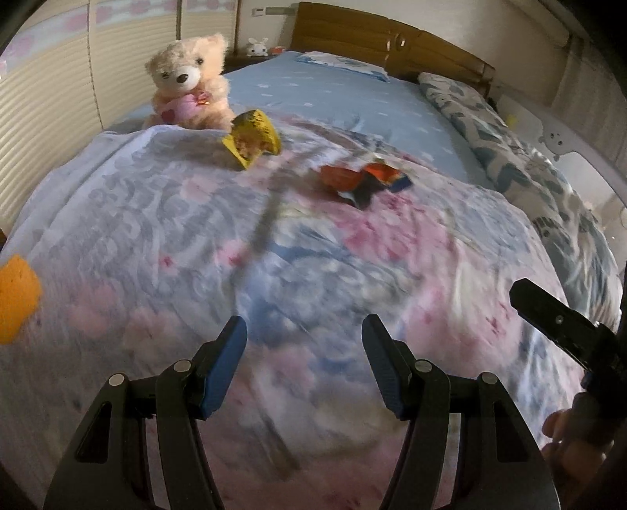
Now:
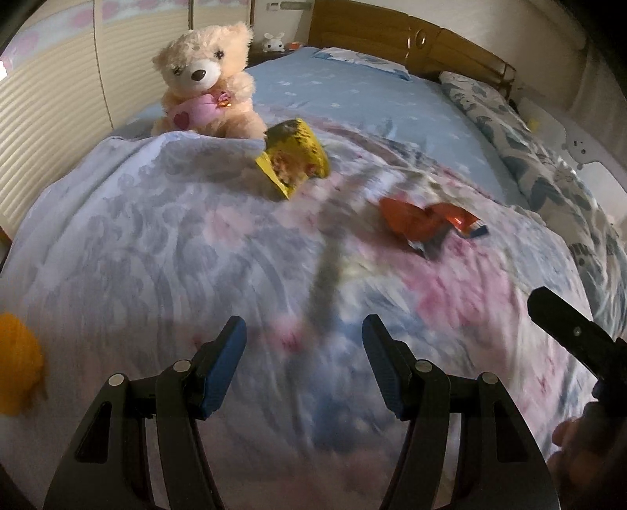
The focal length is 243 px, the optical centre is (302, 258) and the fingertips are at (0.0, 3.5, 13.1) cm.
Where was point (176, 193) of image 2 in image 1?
[161, 168]
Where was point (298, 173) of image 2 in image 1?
[254, 149]
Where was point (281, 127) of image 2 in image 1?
[243, 116]
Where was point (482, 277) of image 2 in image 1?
[416, 225]
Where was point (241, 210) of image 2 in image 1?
[209, 177]
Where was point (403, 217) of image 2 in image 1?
[337, 177]
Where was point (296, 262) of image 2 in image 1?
[245, 208]
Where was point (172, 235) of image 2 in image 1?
[157, 195]
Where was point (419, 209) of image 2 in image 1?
[354, 172]
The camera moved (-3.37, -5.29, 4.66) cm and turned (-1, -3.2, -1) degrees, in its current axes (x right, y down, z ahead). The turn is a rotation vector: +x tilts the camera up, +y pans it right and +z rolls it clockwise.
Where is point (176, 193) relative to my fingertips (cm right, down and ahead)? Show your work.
Match in image 1: (161, 168)
Lens distortion: too large to triangulate
Depth by eye ≈ 20.3 cm
Right of the camera ≈ -11.9 cm
Down from the camera ≈ -6.2 cm
From the fingertips = (right, down, depth) - fingertips = (-11.9, -6.2, 20.3) - (0.0, 3.5, 13.1) = (-11.9, -9.7, 7.2) cm
Would closing now pinch that exact spot? no
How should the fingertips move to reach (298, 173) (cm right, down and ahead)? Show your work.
Match in image 1: (254, 149)
Lens distortion: too large to triangulate
Depth by eye ≈ 20.5 cm
Right of the camera ≈ -0.4 cm
Down from the camera ≈ -7.4 cm
From the fingertips = (right, down, depth) - fingertips = (-0.4, -7.4, 20.5) - (0.0, 3.5, 13.1) = (-0.4, -10.9, 7.4) cm
Would closing now pinch that exact spot? no
